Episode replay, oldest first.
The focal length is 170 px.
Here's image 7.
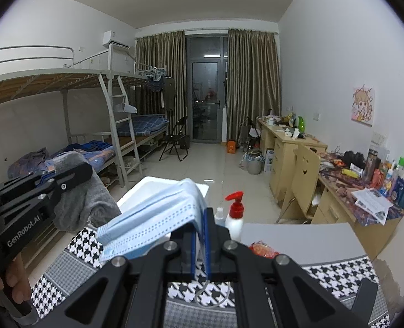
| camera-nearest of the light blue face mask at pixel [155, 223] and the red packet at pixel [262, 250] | The light blue face mask |
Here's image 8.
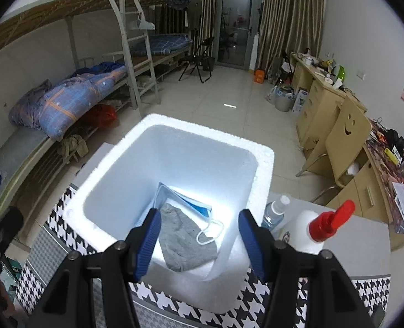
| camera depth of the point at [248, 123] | 1.8 meters |
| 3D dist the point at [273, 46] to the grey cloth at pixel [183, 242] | 3.5 meters |
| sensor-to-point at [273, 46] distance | 2.4 meters |
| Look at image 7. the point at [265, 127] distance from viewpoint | 2.5 meters |
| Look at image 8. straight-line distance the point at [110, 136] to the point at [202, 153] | 1.6 meters |
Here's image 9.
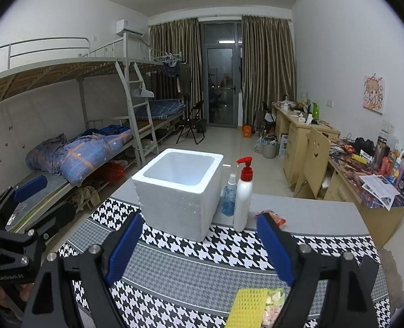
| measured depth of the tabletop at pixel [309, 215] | 0.4 meters |
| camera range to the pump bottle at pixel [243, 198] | 0.4 meters |
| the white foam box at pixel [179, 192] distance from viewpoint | 0.3 meters |
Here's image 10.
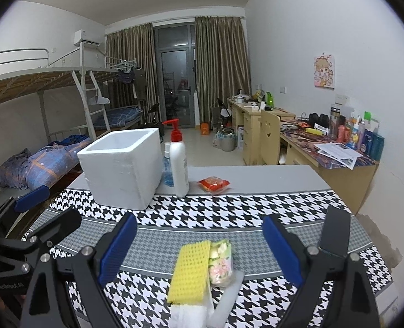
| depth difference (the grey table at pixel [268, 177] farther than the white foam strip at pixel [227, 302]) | 0.3 meters |
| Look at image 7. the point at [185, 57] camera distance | 3.3 meters |
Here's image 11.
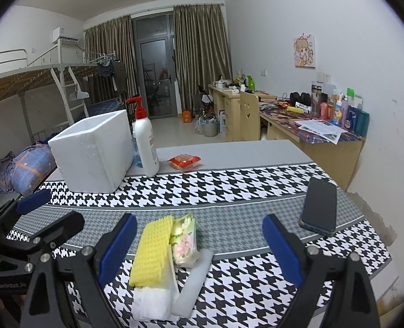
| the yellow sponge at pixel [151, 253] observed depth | 0.2 meters |
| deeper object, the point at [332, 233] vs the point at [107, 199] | The point at [107, 199] |
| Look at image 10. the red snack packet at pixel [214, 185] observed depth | 0.4 meters |
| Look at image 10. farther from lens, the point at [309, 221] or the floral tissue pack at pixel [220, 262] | The point at [309, 221] |
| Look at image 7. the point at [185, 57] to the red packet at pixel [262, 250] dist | 3.9 meters |
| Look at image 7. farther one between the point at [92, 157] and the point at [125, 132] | The point at [125, 132] |
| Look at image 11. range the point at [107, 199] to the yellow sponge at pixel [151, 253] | 0.2 meters |
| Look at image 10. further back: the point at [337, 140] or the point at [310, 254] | The point at [337, 140] |
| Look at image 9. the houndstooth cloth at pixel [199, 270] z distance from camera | 0.3 meters |
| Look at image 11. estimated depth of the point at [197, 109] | 3.4 meters |
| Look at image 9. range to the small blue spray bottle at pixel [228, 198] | 0.5 meters |
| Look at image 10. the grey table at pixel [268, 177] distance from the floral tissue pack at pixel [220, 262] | 0.4 meters |
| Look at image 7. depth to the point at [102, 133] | 1.9 meters |
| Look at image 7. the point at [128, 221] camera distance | 0.1 meters |
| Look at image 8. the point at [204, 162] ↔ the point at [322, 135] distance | 1.3 meters |
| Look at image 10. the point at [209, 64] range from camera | 3.3 meters |
